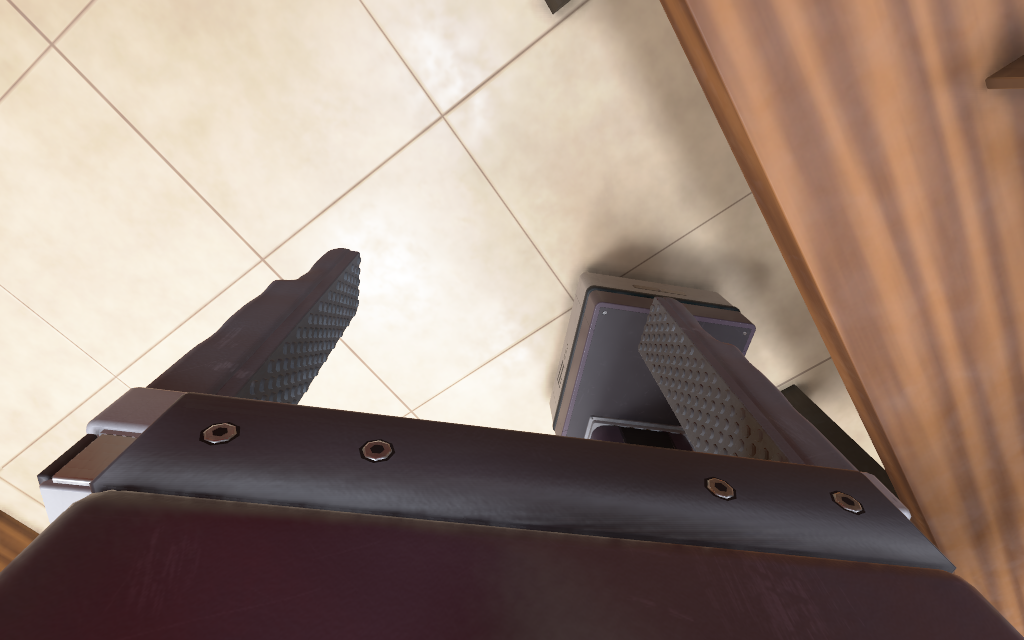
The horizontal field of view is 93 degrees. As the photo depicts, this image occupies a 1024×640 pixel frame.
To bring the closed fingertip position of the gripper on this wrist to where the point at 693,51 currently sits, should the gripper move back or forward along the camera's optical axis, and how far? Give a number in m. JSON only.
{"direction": "forward", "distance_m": 0.214}

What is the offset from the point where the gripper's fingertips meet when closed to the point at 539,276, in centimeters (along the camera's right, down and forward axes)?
(7.7, -11.2, 113.0)

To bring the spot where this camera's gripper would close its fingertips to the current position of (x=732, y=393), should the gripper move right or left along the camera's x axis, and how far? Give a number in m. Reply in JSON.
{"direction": "right", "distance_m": 0.059}

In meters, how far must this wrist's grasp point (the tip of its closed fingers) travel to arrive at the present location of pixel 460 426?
0.113

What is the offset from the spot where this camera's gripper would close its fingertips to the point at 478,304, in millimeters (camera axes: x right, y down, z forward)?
(-91, -37, 1158)

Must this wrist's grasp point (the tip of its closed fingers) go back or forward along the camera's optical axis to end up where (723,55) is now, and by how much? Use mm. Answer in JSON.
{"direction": "forward", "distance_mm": 191}

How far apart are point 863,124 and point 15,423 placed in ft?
6.951

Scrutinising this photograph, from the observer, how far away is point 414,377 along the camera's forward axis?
4.703 feet

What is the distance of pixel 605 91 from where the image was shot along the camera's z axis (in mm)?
1131

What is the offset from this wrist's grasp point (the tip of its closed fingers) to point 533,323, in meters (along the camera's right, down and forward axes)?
(0.063, 0.016, 1.188)

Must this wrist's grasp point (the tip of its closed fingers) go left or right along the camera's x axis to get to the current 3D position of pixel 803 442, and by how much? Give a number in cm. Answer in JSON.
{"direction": "right", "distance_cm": 6.6}

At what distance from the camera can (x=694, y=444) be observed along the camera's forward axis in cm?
14.0

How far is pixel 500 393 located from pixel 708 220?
75.9cm

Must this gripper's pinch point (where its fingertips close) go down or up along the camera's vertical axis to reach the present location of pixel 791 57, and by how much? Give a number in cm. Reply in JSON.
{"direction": "up", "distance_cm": 19.9}

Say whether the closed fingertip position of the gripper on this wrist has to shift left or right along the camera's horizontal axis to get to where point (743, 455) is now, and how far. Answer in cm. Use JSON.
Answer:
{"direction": "right", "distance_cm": 5.8}

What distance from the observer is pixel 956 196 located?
0.430m

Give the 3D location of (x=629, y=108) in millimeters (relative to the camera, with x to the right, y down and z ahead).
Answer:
(279, -502, 1148)

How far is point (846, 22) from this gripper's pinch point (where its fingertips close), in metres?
0.387

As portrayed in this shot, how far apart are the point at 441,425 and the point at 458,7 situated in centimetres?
120.3

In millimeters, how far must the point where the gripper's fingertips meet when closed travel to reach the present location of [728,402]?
88
